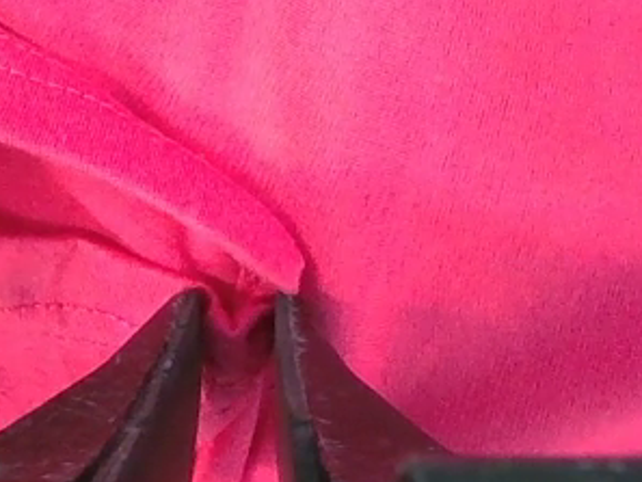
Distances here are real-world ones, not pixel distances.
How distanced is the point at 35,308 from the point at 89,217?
0.065 feet

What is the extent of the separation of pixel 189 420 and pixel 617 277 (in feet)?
0.237

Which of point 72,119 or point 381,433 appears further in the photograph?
point 72,119

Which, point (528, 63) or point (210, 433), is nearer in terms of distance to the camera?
point (528, 63)

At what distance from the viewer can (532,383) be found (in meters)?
0.146

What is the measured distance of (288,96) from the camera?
0.445ft

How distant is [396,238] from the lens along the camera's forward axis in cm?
14.1

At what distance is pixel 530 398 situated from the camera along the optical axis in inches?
5.80

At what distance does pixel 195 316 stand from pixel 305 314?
0.066 feet

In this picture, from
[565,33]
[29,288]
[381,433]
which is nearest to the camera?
[381,433]

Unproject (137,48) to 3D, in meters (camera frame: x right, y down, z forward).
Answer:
(-0.030, -0.031, 0.136)

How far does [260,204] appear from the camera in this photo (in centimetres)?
14.0

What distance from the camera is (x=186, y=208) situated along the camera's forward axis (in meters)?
0.134

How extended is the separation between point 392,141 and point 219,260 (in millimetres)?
34

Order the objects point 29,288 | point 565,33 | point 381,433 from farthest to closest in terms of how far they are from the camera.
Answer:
point 29,288 > point 565,33 > point 381,433

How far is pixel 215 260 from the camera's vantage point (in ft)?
0.464

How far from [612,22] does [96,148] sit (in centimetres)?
8.0

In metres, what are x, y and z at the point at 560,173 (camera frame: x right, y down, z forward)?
(0.037, -0.010, 0.134)

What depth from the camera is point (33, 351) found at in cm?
15.2

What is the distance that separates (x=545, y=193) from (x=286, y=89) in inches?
1.73

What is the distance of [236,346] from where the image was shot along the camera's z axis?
14.5 cm

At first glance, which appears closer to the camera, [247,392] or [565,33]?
[565,33]

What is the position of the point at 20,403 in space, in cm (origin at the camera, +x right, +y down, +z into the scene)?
(-5.7, 3.1, 15.8)
